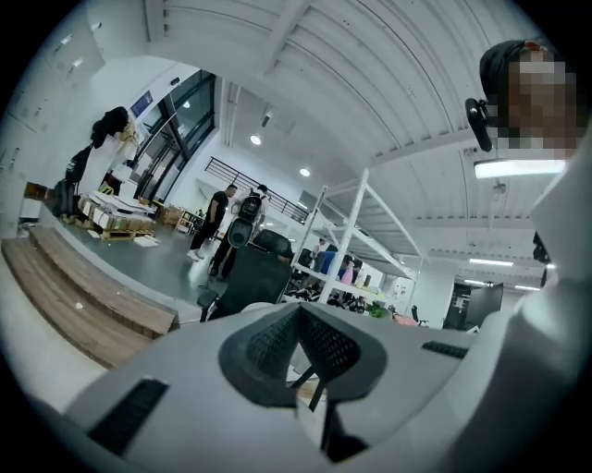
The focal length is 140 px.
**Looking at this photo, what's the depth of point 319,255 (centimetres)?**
126 cm.

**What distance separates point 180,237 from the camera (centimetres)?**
305 cm.

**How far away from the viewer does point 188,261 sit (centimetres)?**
187 cm.

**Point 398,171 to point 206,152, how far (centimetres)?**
666 cm.

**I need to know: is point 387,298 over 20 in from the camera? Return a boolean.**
True

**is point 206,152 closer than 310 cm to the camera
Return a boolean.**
False

